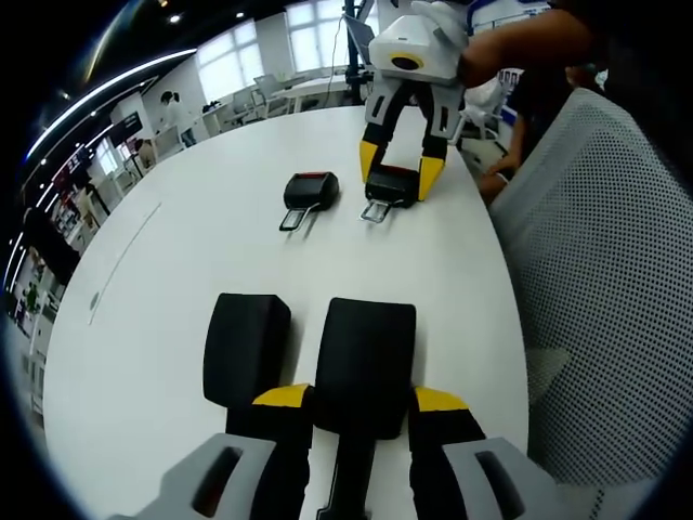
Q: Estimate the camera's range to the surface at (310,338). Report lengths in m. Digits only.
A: 0.151
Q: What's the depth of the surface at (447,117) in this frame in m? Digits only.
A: 0.171
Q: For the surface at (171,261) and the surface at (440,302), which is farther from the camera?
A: surface at (171,261)
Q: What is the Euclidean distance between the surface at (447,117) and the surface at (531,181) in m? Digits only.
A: 0.104
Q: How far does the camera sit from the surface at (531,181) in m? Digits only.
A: 0.166
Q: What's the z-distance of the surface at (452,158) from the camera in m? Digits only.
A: 0.282
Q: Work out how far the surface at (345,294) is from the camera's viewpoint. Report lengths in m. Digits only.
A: 0.169
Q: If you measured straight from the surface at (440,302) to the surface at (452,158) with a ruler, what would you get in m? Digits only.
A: 0.240
